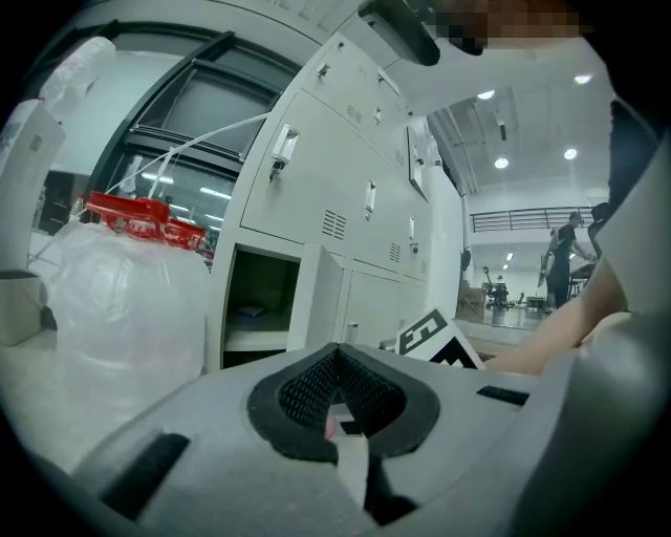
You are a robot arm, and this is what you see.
I need to know which of the surface at (341, 239) and the surface at (211, 170) is farther from the camera. Use a full sentence.
Seen from the camera, of the surface at (341, 239) and the surface at (211, 170) the further one is the surface at (211, 170).
I need to know which of the surface at (211, 238) and the surface at (406, 286) is farther from the camera. Use a full sentence.
Seen from the camera, of the surface at (211, 238) and the surface at (406, 286) the further one is the surface at (211, 238).
I need to know which of the surface at (372, 256) and the surface at (474, 255) is farther from the camera. Use a full sentence.
Seen from the camera, of the surface at (372, 256) and the surface at (474, 255) the further one is the surface at (474, 255).
